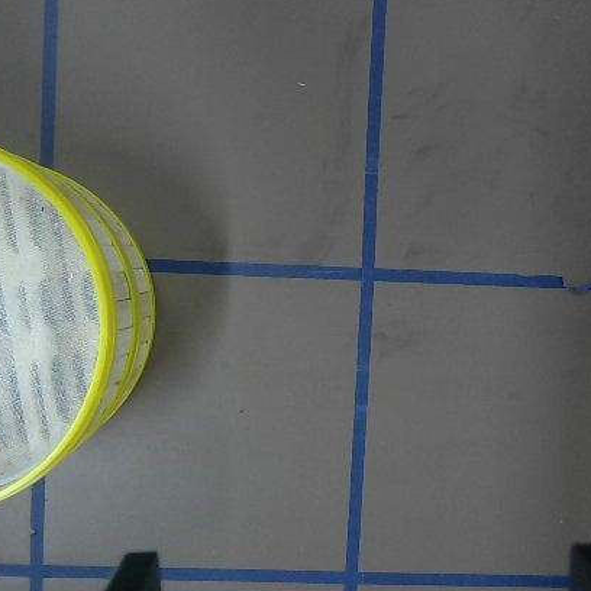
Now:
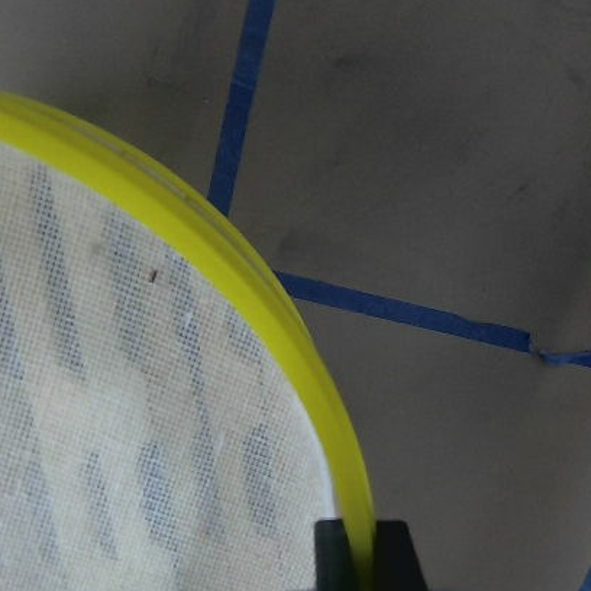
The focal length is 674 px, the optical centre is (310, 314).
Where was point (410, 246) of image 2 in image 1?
[479, 240]
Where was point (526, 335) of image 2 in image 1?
[560, 278]
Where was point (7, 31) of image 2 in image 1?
[249, 172]
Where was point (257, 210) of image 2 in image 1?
[390, 237]
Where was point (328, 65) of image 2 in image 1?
[413, 154]
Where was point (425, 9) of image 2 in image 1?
[455, 116]
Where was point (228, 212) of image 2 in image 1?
[375, 242]
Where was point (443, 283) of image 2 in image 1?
[503, 257]
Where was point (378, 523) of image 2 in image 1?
on the gripper
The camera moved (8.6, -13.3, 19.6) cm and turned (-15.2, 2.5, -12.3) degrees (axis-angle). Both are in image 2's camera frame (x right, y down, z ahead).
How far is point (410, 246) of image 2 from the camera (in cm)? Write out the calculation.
Same point in image 1: (479, 240)
Lens distortion: small
With the camera's turn undone = (479, 240) rotated by (15.2, -2.5, 12.3) degrees = (489, 90)
Parallax in y = 90 - 246 = -156 px
Pixels from centre = 90 - 314 = -224 px
Depth = (focal length * move down - pixels from centre * move ahead) / parallax = (674 * (-13.3) - (-224) * 19.6) / (-156) = (-8964.2 - (-4390.4)) / (-156) = -4573.8 / (-156) = 29.3 cm
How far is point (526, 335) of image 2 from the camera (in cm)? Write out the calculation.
Same point in image 1: (560, 278)
Lens distortion: small
With the camera's turn undone = (560, 278) rotated by (15.2, -2.5, 12.3) degrees = (558, 149)
Parallax in y = 149 - 335 = -186 px
Pixels from centre = 149 - 314 = -165 px
Depth = (focal length * move down - pixels from centre * move ahead) / parallax = (674 * (-13.3) - (-165) * 19.6) / (-186) = (-8964.2 - (-3234)) / (-186) = -5730.2 / (-186) = 30.8 cm
